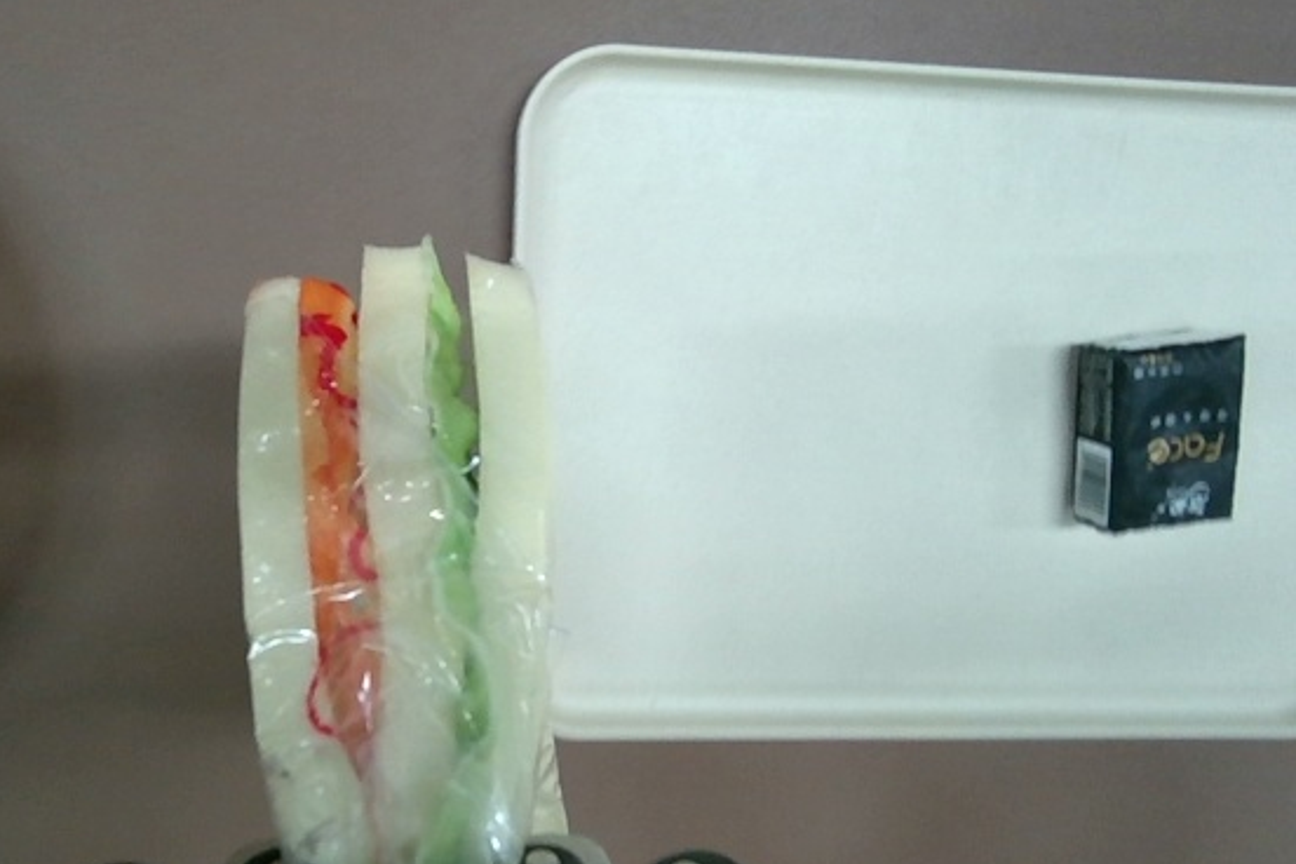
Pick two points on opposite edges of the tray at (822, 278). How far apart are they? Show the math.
Real size ≈ 27.3 cm
Opposite edges: (906, 66), (906, 736)
Apparent size = 736 - 66 = 670 px
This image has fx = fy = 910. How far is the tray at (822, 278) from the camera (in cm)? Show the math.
Distance = focal length * real size / apparent size = 910 * 27.3 / 670 = 37.1 cm
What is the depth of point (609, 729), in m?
0.380
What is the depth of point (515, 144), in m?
0.333
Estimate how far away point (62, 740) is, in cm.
37.0
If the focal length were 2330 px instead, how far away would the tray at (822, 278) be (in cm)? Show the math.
Distance = focal length * real size / apparent size = 2330 * 27.3 / 670 = 94.9 cm
